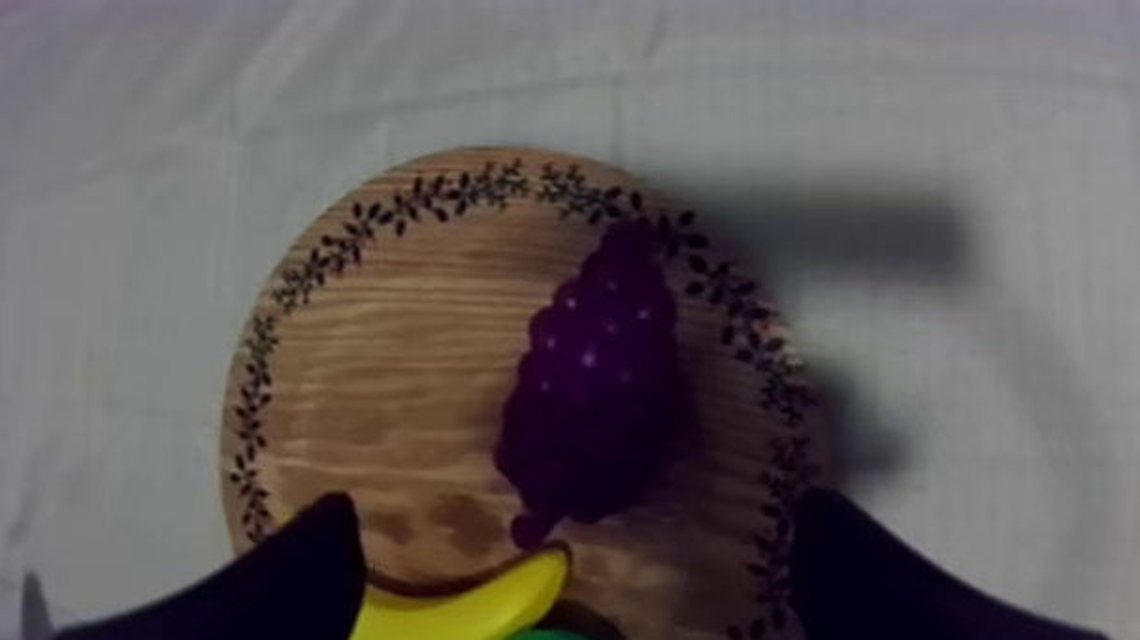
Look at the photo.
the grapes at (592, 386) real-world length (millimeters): 113
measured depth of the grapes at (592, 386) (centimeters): 26
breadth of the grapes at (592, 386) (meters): 0.06
